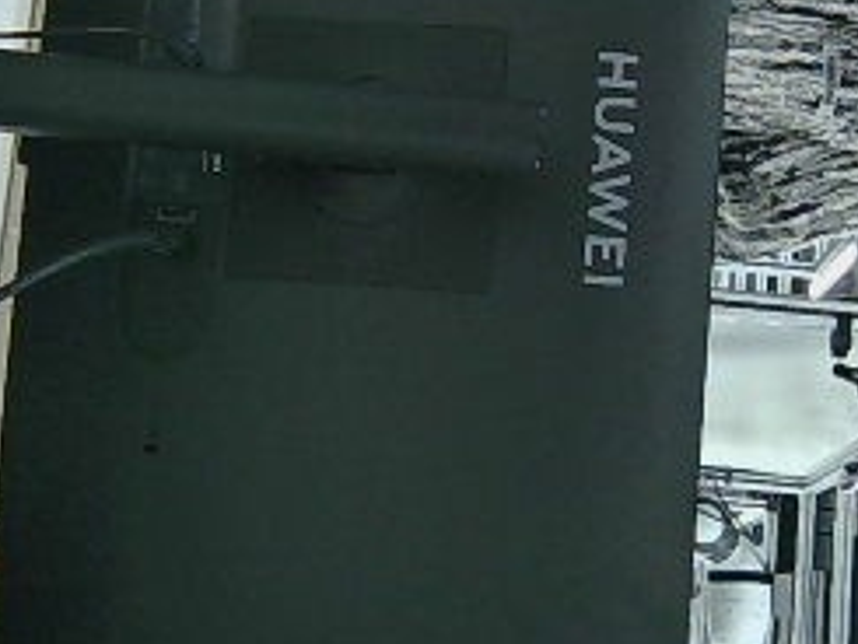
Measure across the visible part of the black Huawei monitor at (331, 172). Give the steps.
Real size ≈ 31.3 cm
Edges: (28, 152), (713, 199)
Size in pixels = sqrt((713 - 28)^2 + (199 - 152)^2) = 687 px
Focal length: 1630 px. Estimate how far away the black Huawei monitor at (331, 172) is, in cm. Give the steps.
Distance = focal length * real size / size in pixels = 1630 * 31.3 / 687 = 74.3 cm
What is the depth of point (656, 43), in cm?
72.7
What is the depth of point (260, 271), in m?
0.72
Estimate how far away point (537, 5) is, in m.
0.73
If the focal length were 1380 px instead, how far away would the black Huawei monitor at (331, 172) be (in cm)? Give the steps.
Distance = focal length * real size / size in pixels = 1380 * 31.3 / 687 = 62.9 cm
